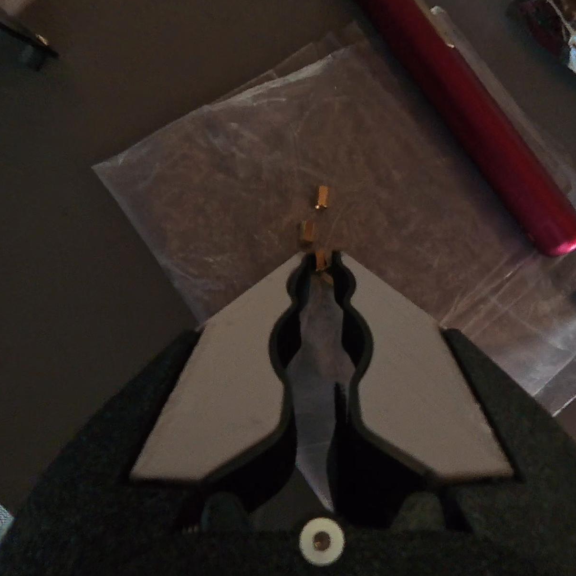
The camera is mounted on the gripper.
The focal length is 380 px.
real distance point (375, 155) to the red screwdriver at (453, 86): 40 millimeters
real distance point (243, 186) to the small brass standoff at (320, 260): 43 millimeters
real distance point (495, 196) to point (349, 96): 77 millimeters
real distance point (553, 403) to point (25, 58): 245 millimeters
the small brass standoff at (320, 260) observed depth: 151 millimeters
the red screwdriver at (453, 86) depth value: 151 millimeters
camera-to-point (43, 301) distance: 148 millimeters
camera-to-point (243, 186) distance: 156 millimeters
